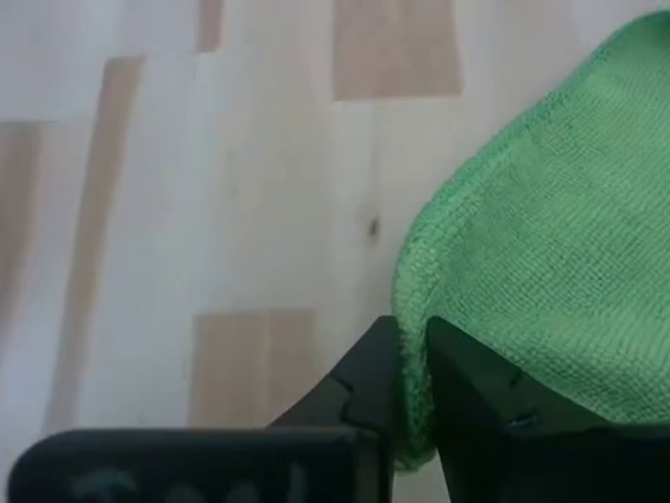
camera-nearest of the point at column 271, row 354 and the point at column 503, row 380: The point at column 503, row 380.
which nearer the point at column 353, row 143 or the point at column 533, row 359: The point at column 533, row 359.
the point at column 102, row 277 distance from lens: 151 millimetres.
depth of the point at column 630, row 299: 122 millimetres.
